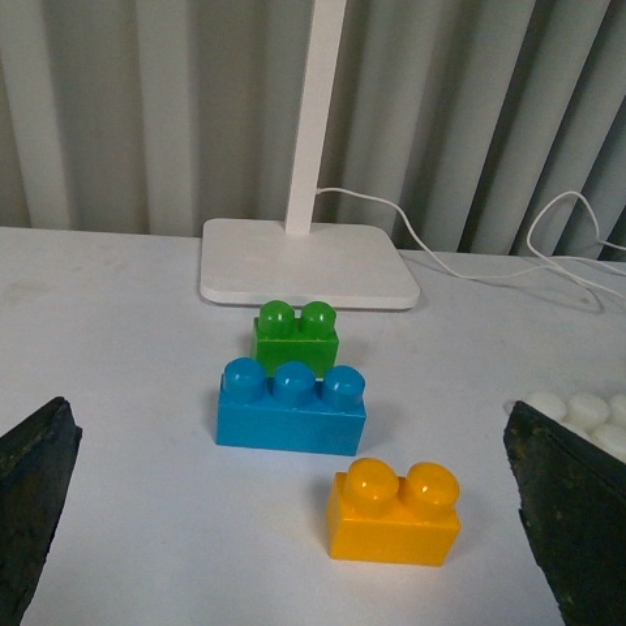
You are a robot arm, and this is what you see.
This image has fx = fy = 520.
Measured along the approach axis, the fingertips are short of the yellow block near (x=394, y=513) by 104 mm.
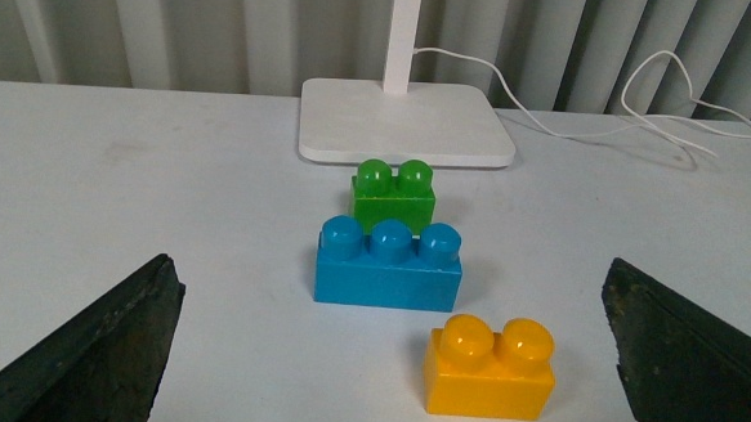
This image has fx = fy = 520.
Measured along the approach axis, the fingertips are short of the yellow block near (x=491, y=369) by 103 mm.
